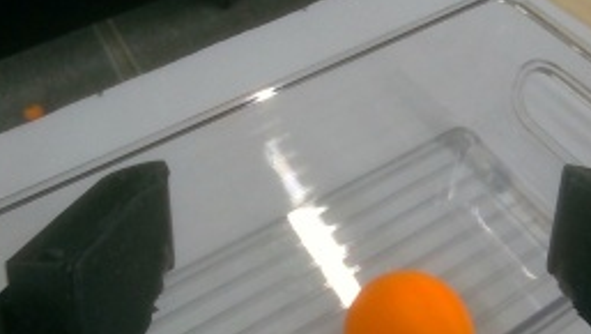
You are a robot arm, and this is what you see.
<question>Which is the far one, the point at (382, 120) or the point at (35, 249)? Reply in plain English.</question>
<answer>The point at (382, 120) sits farther back.</answer>
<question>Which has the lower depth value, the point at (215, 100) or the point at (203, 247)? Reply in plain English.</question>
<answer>Going with the point at (203, 247).</answer>
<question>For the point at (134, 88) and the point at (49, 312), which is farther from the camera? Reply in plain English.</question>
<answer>The point at (134, 88).</answer>
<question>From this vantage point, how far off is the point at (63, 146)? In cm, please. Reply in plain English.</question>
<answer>Somewhere near 25.0 centimetres.</answer>
